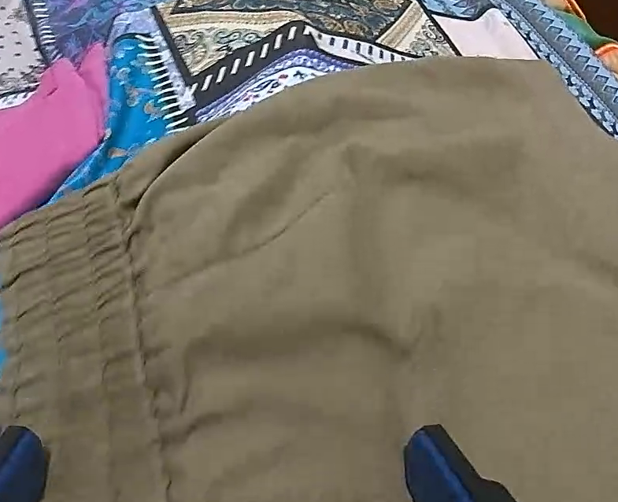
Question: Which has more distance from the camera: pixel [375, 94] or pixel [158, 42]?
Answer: pixel [158, 42]

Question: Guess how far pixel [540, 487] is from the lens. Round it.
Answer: 11 cm

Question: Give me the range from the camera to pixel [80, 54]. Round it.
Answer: 36 cm

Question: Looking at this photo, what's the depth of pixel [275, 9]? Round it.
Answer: 30 cm

